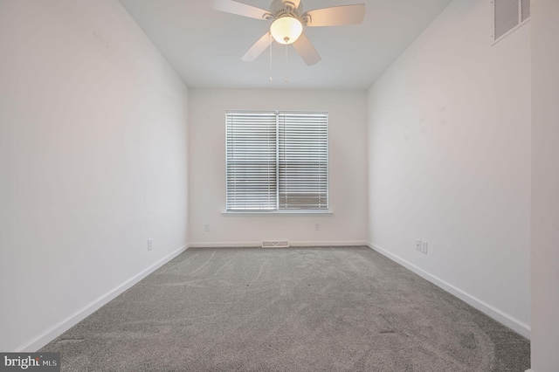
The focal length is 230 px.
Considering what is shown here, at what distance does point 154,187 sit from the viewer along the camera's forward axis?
274 cm

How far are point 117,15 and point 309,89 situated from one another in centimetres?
270

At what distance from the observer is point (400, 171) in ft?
9.86

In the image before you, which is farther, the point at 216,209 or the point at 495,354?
the point at 216,209

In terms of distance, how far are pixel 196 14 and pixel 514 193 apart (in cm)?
300

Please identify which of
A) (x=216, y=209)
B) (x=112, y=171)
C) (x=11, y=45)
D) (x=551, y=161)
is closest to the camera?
(x=551, y=161)

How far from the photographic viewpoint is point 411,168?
9.01ft

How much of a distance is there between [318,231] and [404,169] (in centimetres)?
170

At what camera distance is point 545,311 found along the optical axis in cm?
102

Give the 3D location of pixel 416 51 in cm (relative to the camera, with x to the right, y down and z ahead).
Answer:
(154, -152, 264)

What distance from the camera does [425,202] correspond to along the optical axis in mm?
2490

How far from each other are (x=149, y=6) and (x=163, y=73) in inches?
36.3

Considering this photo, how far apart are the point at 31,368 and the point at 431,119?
3.49 meters

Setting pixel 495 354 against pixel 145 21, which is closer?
pixel 495 354

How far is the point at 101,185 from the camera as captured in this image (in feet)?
6.18

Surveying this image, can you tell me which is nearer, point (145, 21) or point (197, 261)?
point (145, 21)

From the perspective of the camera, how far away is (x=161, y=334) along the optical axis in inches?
59.2

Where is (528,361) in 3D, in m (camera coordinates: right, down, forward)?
(1.33, 0.94, 1.25)

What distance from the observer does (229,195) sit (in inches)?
156

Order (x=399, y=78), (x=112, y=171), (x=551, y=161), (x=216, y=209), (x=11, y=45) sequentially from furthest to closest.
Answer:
1. (x=216, y=209)
2. (x=399, y=78)
3. (x=112, y=171)
4. (x=11, y=45)
5. (x=551, y=161)

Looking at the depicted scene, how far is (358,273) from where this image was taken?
2.63 meters

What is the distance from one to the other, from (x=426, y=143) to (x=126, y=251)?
10.5 ft

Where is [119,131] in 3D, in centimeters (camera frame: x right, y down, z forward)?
(-145, -50, 212)
